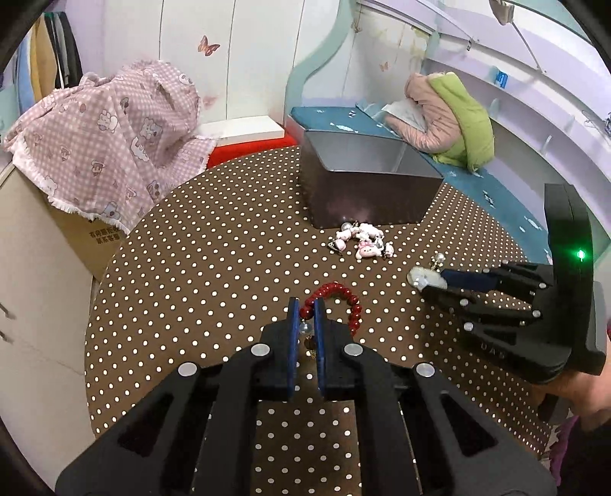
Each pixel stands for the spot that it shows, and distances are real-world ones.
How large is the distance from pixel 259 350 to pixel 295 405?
0.088 metres

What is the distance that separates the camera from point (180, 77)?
73.9 centimetres

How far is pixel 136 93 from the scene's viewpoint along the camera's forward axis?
472mm

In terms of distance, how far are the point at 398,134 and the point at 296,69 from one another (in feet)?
2.465

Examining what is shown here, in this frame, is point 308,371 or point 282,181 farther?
point 282,181

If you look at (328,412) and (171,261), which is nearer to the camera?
(328,412)

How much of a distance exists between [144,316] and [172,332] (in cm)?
3.0

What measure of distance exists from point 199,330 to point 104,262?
0.988m

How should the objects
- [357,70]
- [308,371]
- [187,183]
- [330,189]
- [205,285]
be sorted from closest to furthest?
[308,371], [205,285], [330,189], [187,183], [357,70]

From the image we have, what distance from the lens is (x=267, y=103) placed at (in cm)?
127.3

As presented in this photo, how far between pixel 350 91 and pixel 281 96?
0.516m

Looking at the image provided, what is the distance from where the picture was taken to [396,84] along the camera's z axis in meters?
1.441

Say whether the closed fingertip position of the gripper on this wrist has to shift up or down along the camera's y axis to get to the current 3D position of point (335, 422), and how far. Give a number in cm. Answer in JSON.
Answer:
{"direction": "down", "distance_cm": 8.0}

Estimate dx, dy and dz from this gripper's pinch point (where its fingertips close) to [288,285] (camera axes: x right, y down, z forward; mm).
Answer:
(-14, -3, 57)

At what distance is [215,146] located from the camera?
1.051m

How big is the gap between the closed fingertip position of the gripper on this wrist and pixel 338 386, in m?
0.072

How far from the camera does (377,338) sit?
16.4cm

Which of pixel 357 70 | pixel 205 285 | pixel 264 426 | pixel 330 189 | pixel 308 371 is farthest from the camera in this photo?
pixel 357 70

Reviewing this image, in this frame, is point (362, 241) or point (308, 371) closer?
point (308, 371)

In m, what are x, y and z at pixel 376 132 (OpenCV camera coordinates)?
(0.424, -0.678, 1.236)

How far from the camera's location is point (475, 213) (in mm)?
308

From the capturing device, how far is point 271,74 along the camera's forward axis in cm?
113.0

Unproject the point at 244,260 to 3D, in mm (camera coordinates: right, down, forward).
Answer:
(-53, 13, 198)

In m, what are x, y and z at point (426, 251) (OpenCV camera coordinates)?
(0.134, 0.006, 0.235)

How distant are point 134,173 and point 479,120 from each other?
1.641m

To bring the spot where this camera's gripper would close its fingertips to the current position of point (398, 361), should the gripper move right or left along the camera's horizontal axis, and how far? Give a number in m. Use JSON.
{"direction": "right", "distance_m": 0.071}

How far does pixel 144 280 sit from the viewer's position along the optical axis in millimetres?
168
